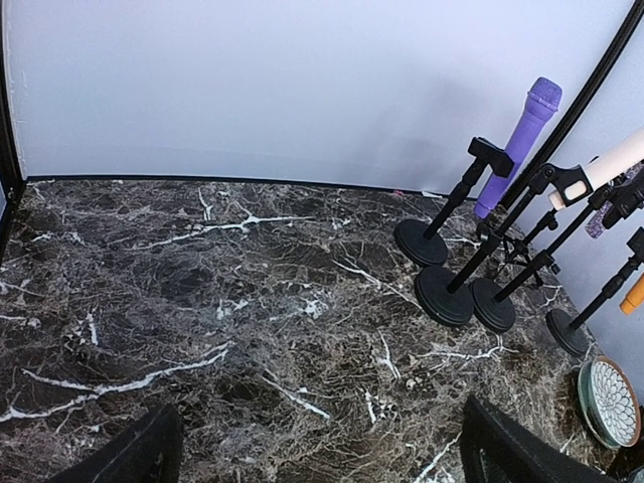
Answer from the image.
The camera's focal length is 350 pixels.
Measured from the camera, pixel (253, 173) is 22.9 inches away.
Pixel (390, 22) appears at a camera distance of 17.3 inches.
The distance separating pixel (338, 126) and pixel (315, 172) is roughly 4.0 inches.
